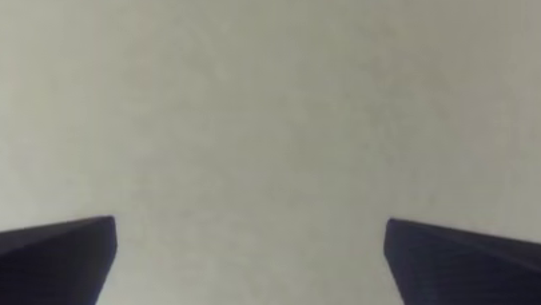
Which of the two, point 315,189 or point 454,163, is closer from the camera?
point 315,189

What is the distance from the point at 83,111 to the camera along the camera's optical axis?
209mm

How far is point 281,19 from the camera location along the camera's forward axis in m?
0.25

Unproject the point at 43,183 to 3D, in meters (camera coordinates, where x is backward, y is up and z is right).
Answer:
(-0.198, -0.016, -0.106)

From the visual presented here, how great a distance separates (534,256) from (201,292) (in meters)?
0.17

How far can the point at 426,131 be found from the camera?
274mm

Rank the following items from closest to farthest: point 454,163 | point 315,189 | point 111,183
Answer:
point 111,183 < point 315,189 < point 454,163

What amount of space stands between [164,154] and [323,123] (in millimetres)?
88

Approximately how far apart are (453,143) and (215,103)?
154 mm

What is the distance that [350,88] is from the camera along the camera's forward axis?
0.854ft

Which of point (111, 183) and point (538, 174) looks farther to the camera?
point (538, 174)

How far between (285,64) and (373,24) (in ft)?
0.23

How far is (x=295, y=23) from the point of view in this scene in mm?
256

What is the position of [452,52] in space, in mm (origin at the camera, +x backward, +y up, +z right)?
(-293, 66, 125)

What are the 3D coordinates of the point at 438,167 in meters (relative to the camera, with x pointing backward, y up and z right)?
(-0.272, -0.011, 0.104)

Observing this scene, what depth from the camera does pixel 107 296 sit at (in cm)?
19.9

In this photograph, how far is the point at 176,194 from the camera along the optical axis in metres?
0.22

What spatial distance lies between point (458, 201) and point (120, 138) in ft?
0.67

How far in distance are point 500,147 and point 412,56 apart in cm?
9.2

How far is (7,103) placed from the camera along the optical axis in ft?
0.65

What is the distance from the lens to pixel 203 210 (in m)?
0.22

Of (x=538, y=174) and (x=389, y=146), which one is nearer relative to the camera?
(x=389, y=146)

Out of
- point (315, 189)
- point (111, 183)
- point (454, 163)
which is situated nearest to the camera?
point (111, 183)
